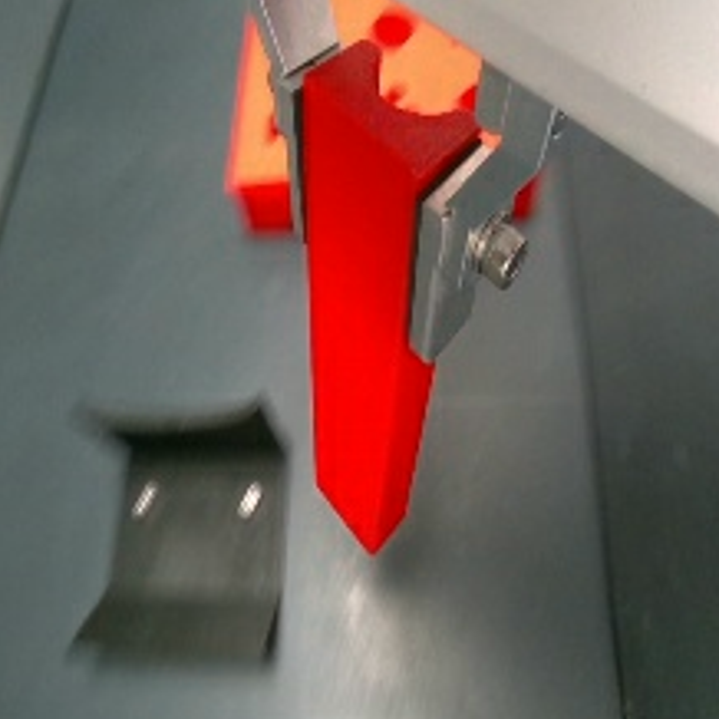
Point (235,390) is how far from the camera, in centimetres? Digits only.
38.5
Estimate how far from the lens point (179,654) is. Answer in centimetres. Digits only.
29.4
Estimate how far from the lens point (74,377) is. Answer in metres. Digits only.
0.404
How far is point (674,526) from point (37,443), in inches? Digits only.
17.1
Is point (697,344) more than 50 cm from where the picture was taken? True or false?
False.
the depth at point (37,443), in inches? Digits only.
15.3
